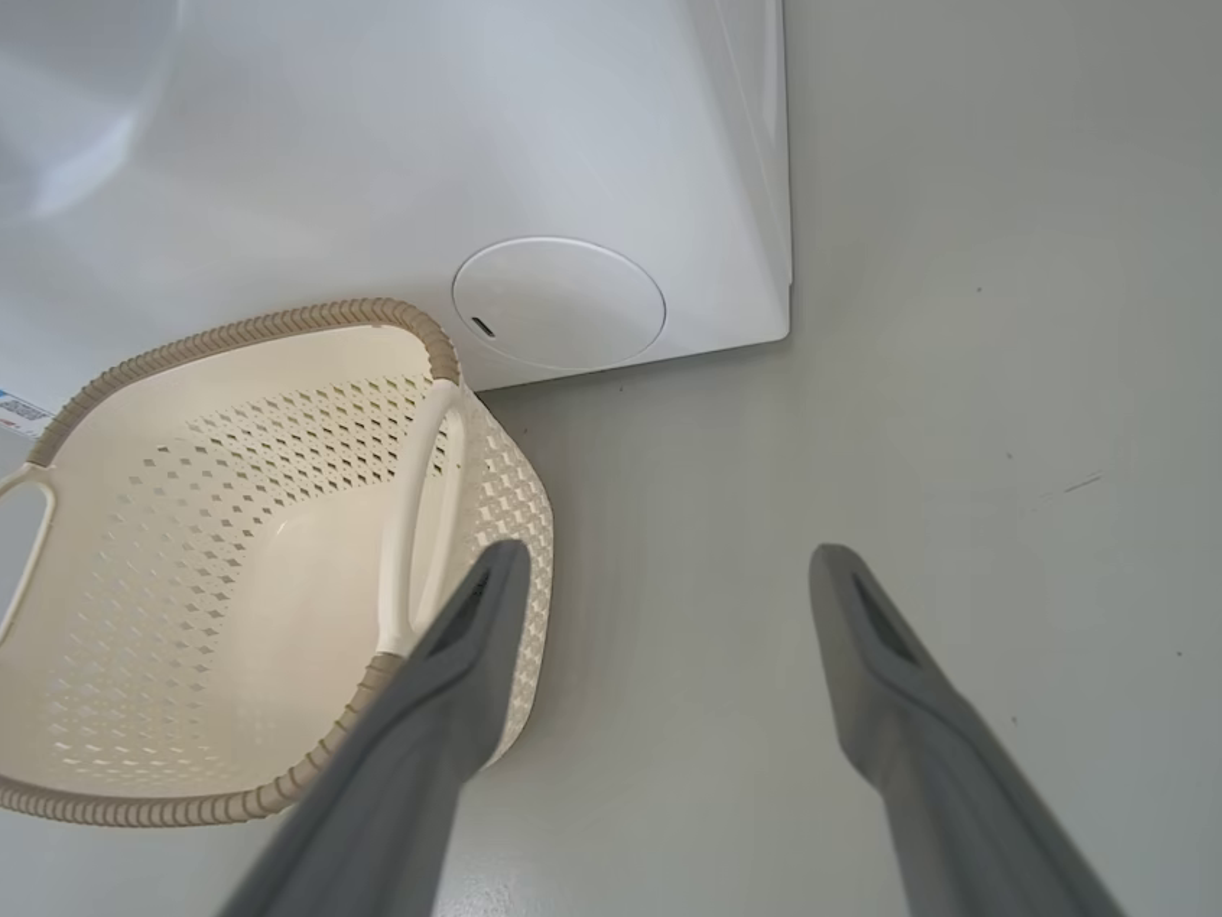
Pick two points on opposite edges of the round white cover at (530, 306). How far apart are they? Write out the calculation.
Actual size ≈ 10.6 cm
Endpoints: (454, 306), (666, 306)
Size in pixels = 666 − 454 = 212 px
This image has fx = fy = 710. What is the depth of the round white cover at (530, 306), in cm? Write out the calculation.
Distance = focal length × actual size ÷ size in pixels = 710 × 10.6 ÷ 212 = 35.5 cm
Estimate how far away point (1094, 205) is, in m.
0.36
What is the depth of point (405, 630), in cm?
22.9
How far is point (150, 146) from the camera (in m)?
0.27
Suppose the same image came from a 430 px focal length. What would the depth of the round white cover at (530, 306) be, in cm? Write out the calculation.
Distance = focal length × actual size ÷ size in pixels = 430 × 10.6 ÷ 212 = 21.5 cm
